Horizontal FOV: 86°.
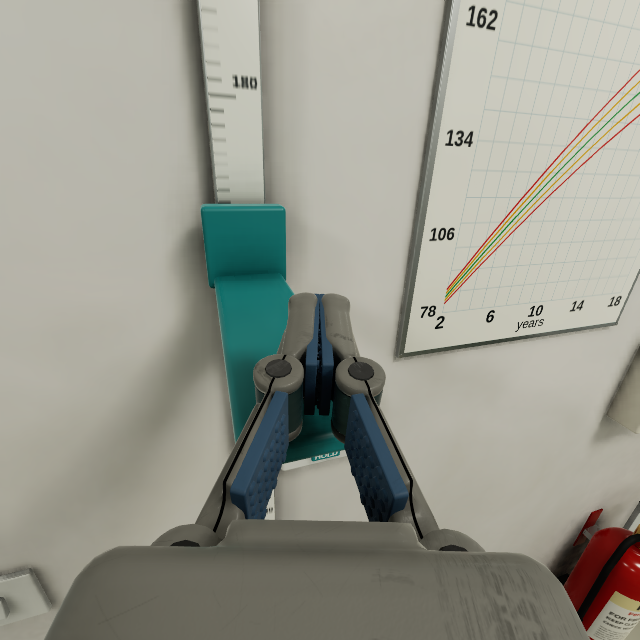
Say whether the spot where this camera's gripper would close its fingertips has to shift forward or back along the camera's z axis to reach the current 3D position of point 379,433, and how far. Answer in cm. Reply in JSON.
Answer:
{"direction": "back", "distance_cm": 5.2}

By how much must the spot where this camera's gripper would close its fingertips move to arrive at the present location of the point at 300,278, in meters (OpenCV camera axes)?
(-0.020, -0.052, 0.234)

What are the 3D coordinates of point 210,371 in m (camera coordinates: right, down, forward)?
(-0.123, 0.058, 0.384)

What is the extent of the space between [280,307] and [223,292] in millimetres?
53

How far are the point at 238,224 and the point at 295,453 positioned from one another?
0.211m

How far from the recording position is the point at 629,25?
357mm

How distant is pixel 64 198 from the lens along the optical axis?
0.277 m

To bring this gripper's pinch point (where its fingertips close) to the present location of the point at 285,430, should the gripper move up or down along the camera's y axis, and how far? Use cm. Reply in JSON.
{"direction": "down", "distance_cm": 2.4}

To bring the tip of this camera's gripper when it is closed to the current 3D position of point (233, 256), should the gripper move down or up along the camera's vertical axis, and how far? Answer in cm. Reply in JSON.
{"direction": "up", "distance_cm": 6.1}

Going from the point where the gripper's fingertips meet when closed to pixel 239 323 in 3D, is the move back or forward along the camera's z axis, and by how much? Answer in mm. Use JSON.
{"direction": "forward", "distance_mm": 79}

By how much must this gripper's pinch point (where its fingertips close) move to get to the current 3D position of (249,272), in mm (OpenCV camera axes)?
(-62, -49, 168)

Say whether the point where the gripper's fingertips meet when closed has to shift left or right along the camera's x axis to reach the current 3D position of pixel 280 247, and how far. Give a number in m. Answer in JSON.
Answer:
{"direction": "left", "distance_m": 0.034}

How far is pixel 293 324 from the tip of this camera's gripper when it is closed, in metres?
0.018

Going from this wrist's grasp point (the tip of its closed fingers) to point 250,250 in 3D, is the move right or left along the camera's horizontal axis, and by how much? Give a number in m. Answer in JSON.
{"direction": "left", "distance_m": 0.060}

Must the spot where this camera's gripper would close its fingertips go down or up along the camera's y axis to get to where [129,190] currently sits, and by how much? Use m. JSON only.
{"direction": "up", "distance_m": 0.116}

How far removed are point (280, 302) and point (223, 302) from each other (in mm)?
41

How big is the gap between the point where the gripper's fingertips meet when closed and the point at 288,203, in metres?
0.233

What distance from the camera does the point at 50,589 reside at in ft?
1.455

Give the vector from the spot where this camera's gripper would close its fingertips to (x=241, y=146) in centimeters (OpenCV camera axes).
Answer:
(-6.4, -15.0, 14.7)

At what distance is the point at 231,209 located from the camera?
278 mm
